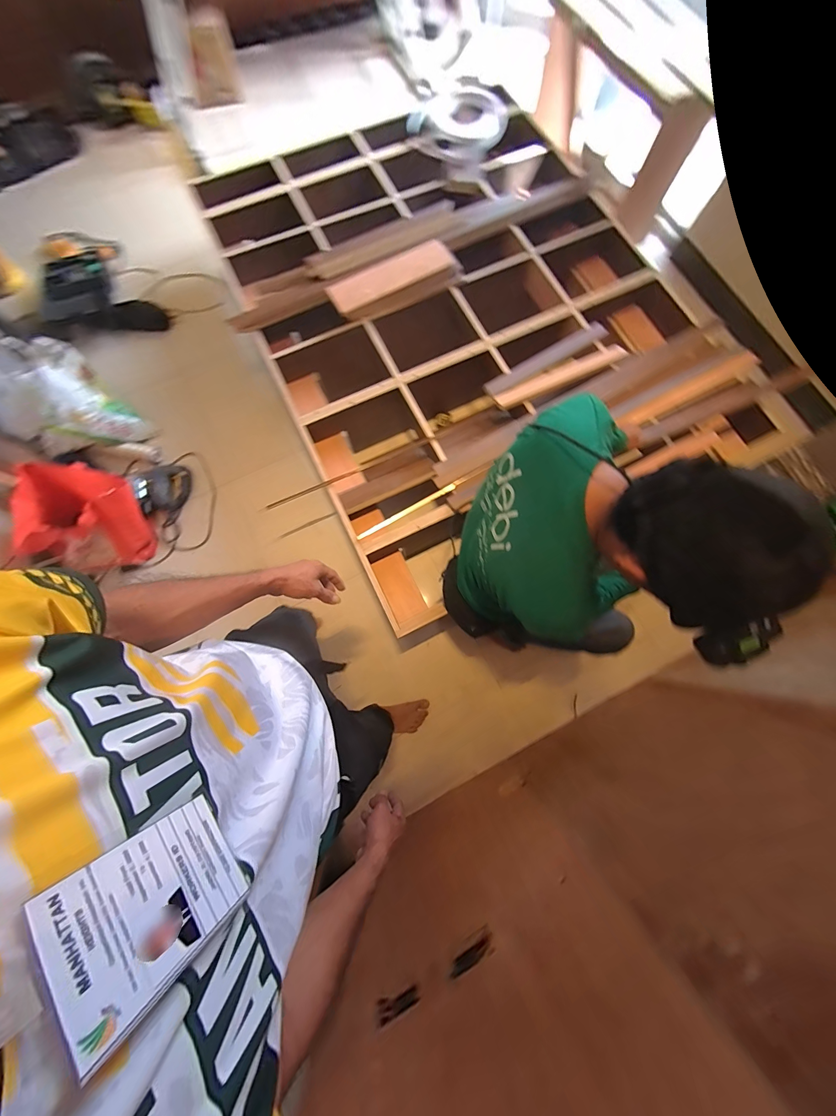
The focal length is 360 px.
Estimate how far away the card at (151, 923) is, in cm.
16.2
